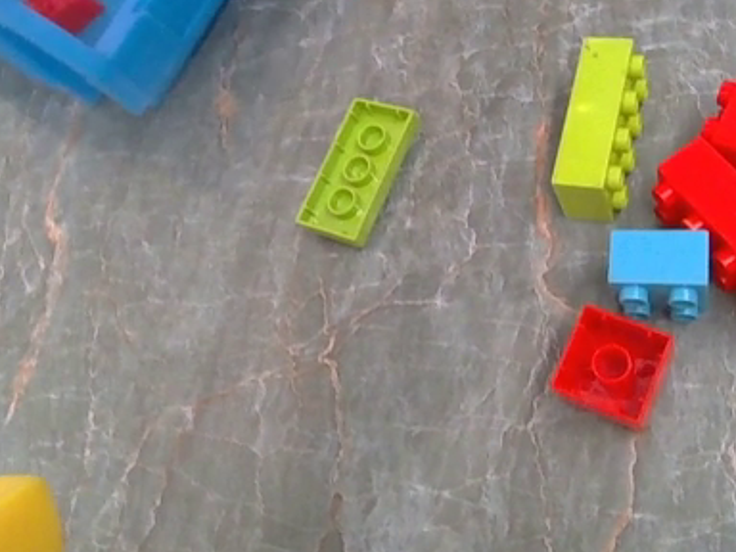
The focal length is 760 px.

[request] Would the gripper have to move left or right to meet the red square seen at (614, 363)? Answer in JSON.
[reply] {"result": "right"}
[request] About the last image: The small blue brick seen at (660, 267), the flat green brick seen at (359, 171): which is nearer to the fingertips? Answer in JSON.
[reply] {"result": "small blue brick"}
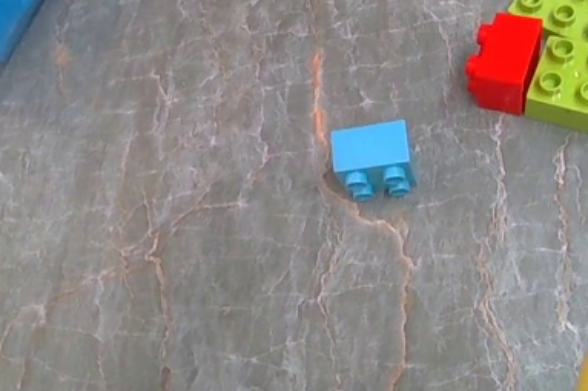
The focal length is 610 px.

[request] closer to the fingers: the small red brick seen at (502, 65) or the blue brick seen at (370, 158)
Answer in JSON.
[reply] {"result": "blue brick"}
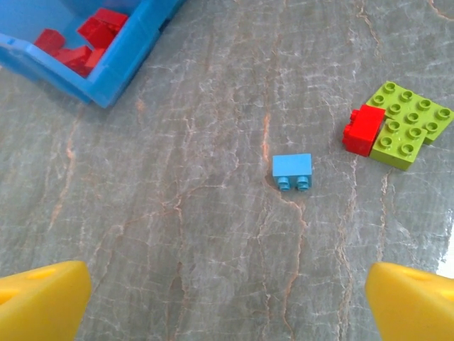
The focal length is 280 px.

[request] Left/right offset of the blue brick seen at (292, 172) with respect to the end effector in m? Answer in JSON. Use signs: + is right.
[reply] {"right_m": 0.054}
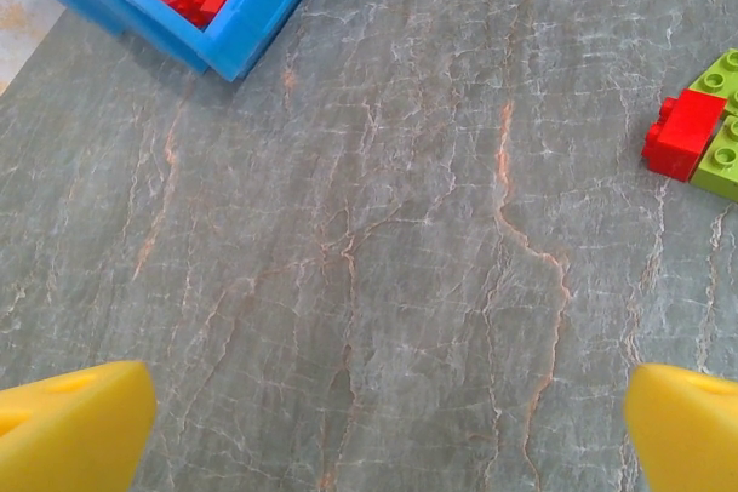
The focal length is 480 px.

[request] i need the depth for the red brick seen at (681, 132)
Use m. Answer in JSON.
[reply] {"result_m": 0.220}
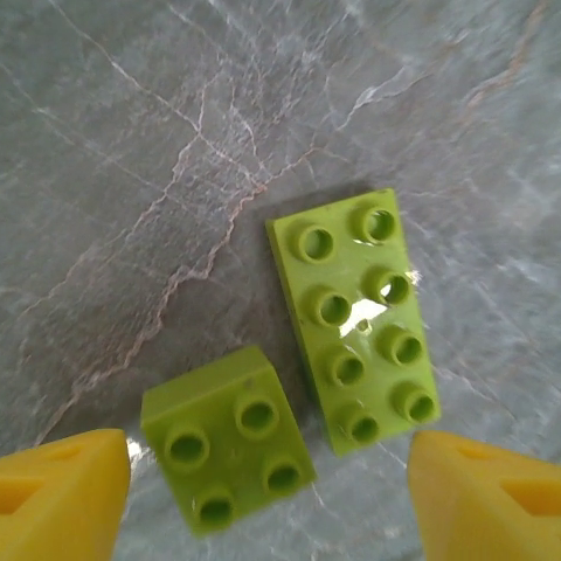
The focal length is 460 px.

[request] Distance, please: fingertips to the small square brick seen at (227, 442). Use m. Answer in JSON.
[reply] {"result_m": 0.010}
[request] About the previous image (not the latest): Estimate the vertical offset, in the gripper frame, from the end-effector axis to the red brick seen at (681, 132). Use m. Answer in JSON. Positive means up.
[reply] {"up_m": 0.008}
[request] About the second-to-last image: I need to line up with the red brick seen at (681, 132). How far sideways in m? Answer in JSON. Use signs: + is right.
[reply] {"right_m": 0.136}
